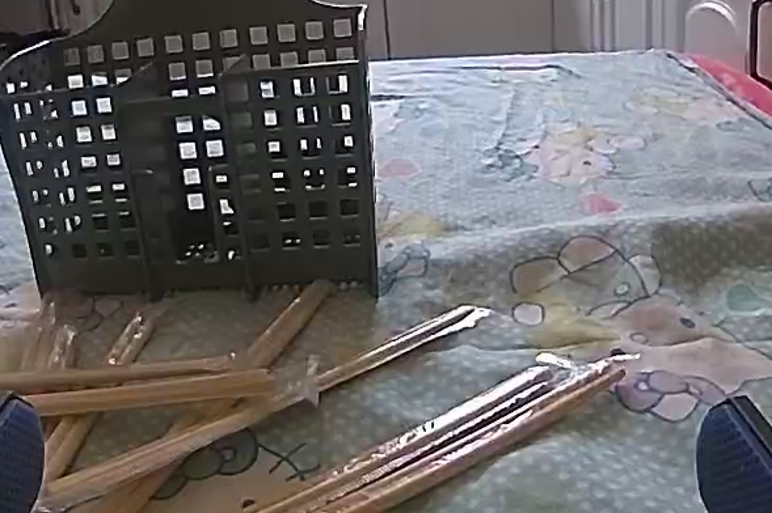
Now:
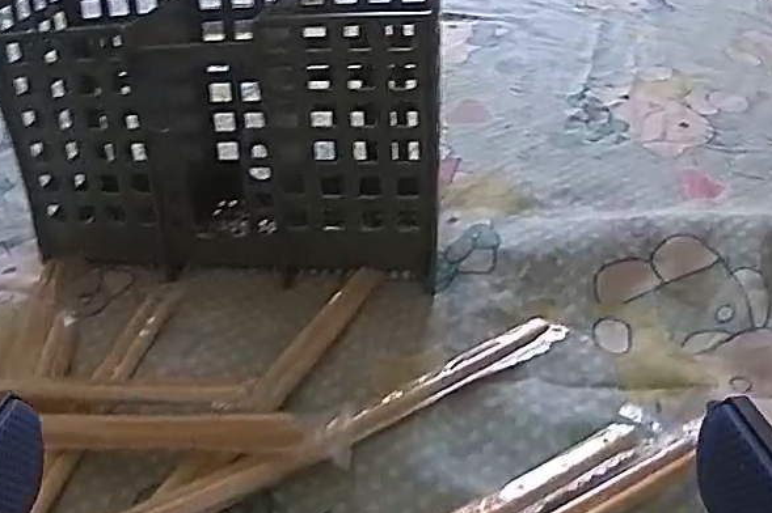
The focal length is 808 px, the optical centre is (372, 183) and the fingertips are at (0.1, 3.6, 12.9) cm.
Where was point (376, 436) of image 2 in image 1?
[338, 388]
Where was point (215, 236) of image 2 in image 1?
[191, 263]
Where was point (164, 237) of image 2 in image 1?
[148, 266]
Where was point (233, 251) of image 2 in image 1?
[207, 276]
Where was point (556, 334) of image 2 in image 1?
[480, 313]
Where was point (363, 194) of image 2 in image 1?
[313, 217]
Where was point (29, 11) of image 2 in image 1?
[26, 81]
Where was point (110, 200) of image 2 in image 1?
[101, 238]
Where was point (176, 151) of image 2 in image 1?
[154, 197]
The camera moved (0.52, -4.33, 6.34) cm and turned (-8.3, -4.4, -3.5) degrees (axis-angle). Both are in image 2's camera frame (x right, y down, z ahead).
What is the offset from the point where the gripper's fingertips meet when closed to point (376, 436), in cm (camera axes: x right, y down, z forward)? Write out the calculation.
In image 1: (338, 388)
Lens distortion: small
Corrected for the turn = (338, 388) rotated by (8.3, 4.4, 3.5) degrees = (392, 266)
Parallax in y = 266 - 436 = -170 px
Pixels from centre = 266 - 183 = 83 px
Depth = (focal length * move down - pixels from centre * move ahead) / parallax = (808 * (-4.33) - 83 * 6.34) / (-170) = (-3498.64 - 526.22) / (-170) = -4024.86 / (-170) = 23.7 cm
Right of the camera ~ 0.1 cm
Down from the camera ~ 7.7 cm
Offset = (right, down, depth) - fingertips = (0.1, 7.7, 23.7) - (0.1, 3.6, 12.9) = (0.0, 4.1, 10.8) cm
If I closed now, would that point be between the fingertips? no
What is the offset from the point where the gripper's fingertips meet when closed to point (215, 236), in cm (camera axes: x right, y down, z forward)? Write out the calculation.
In image 1: (191, 263)
Lens distortion: small
Corrected for the turn = (191, 263) rotated by (8.3, 4.4, 3.5) degrees = (255, 136)
Parallax in y = 136 - 236 = -100 px
Pixels from centre = 136 - 183 = -47 px
Depth = (focal length * move down - pixels from centre * move ahead) / parallax = (808 * (-4.33) - (-47) * 6.34) / (-100) = (-3498.64 - (-297.98)) / (-100) = -3200.66 / (-100) = 32.0 cm
Right of the camera = (x - centre x) * depth / focal length = (215 - 372) * 32.0 / 808 = -6.2 cm
Down from the camera = (y - centre y) * depth / focal length = (236 - 183) * 32.0 / 808 = 2.1 cm
Offset = (right, down, depth) - fingertips = (-6.2, 2.1, 32.0) - (0.1, 3.6, 12.9) = (-6.3, -1.5, 19.1) cm
If I closed now, would that point be between the fingertips? no
